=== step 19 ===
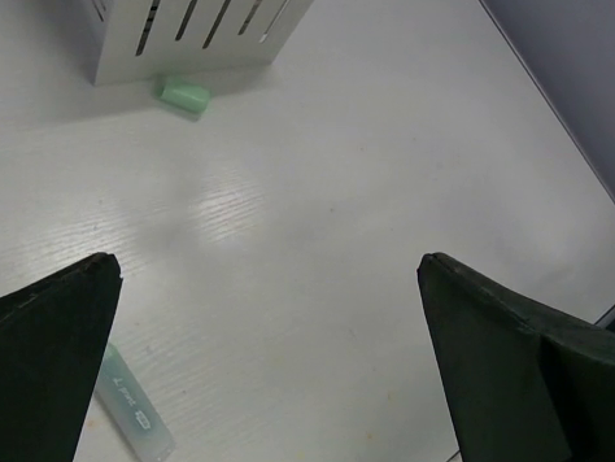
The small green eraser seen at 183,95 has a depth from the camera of 43 centimeters.
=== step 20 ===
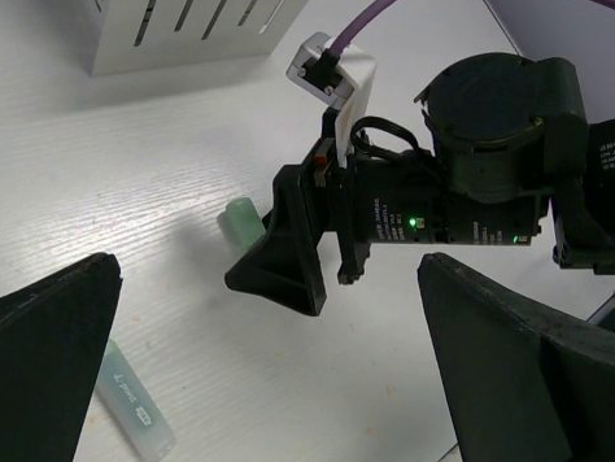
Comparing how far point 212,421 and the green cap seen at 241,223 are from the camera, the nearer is point 212,421.
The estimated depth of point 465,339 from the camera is 12 centimeters.
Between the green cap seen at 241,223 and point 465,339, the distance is 31 centimeters.
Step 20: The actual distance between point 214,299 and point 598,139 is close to 27 centimeters.
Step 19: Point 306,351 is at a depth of 41 centimeters.
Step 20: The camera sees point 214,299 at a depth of 39 centimeters.
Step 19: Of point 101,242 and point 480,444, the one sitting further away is point 101,242.
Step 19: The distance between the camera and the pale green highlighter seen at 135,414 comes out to 32 centimeters.
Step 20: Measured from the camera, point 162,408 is 34 centimeters away.
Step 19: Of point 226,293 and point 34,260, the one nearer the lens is point 34,260.
